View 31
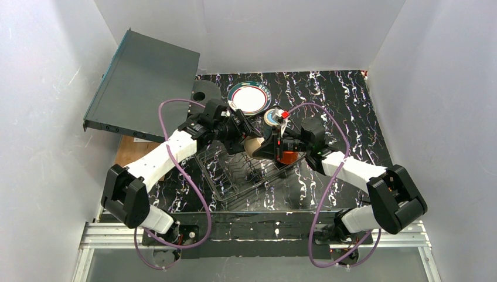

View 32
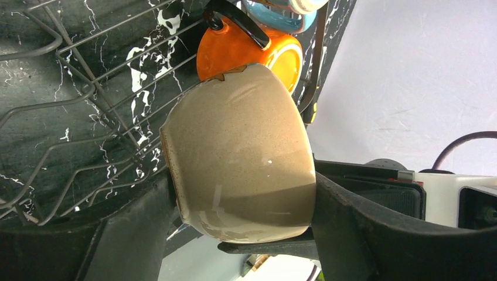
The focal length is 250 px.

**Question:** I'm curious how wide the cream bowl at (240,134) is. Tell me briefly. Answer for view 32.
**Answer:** About 6.7 cm across.

